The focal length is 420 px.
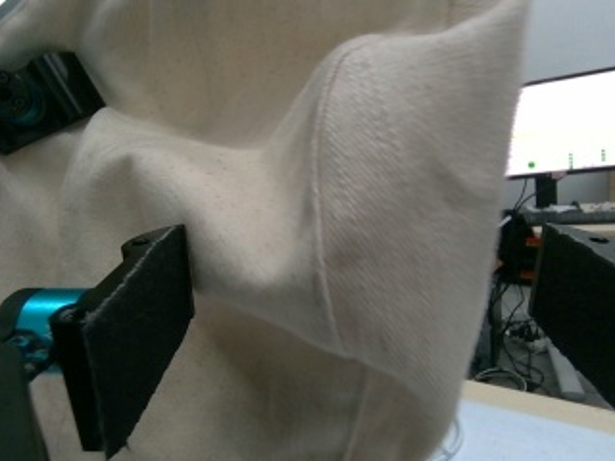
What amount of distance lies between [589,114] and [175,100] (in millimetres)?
1760

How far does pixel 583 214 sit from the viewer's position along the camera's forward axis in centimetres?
142.1

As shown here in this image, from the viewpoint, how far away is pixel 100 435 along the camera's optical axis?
6.1 centimetres

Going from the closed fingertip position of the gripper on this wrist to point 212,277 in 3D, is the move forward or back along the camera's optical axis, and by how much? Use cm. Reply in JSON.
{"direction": "back", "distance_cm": 1.8}

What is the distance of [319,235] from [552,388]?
1829 millimetres

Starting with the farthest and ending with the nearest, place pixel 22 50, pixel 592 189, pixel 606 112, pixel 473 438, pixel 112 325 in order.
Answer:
1. pixel 592 189
2. pixel 606 112
3. pixel 473 438
4. pixel 22 50
5. pixel 112 325

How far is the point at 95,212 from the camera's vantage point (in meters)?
0.130

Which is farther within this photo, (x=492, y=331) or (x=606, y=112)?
(x=492, y=331)

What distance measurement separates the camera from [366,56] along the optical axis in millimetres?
78

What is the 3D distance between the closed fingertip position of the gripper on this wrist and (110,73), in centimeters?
10.9

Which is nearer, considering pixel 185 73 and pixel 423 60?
pixel 423 60

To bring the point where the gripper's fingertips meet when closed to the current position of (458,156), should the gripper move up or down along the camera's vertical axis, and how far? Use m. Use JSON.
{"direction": "up", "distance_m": 0.020}

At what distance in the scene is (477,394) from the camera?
18.98 inches

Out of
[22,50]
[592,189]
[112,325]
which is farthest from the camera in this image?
[592,189]

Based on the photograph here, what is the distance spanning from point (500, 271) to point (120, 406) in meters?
3.085

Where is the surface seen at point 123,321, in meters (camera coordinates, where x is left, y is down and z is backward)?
(0.030, 0.015, -0.069)

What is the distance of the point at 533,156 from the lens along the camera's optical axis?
1594mm

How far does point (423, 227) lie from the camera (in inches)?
2.97

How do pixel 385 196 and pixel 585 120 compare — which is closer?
pixel 385 196

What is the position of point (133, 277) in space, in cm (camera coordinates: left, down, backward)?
(3.0, 0.8, -7.3)

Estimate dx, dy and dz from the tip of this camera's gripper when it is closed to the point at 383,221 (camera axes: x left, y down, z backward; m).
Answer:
(-0.002, -0.008, 0.037)

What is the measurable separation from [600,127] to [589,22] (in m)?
1.497

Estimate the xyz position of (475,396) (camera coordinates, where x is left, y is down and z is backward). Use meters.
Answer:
(-0.195, 0.193, -0.478)

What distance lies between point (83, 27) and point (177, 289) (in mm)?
117

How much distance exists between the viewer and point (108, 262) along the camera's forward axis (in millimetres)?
135

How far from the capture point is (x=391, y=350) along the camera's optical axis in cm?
7.8

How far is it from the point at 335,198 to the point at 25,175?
0.134 metres
